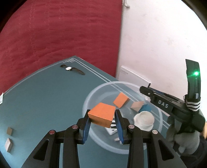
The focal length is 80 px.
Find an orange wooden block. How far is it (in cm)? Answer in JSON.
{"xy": [102, 116], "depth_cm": 9.6}
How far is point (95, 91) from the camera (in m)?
0.232
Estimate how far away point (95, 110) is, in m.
0.106
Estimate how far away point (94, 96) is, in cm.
22.5
